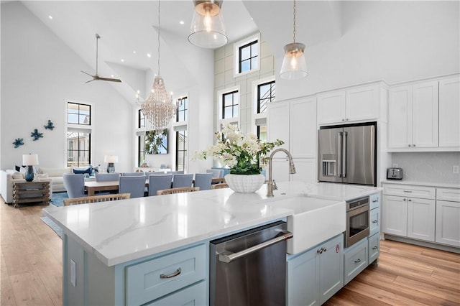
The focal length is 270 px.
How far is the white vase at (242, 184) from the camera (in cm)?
223.2
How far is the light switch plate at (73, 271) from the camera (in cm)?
127.2
